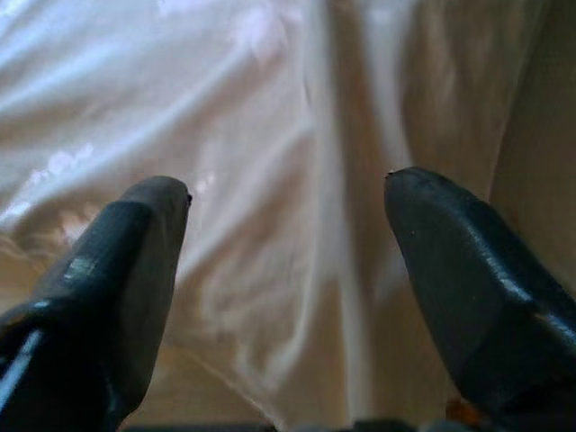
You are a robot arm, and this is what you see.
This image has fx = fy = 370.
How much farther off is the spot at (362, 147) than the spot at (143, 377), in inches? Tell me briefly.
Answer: About 3.1 in further away.
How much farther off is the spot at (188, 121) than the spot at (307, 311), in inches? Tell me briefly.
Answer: About 1.0 in further away.
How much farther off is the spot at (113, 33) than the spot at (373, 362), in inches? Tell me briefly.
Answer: About 2.4 in further away.
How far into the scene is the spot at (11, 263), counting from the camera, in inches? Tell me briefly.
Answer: 8.5 in or so.
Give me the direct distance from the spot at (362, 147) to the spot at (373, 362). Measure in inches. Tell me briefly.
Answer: Roughly 3.6 in.
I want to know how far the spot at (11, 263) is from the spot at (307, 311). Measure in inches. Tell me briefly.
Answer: ~7.4 in
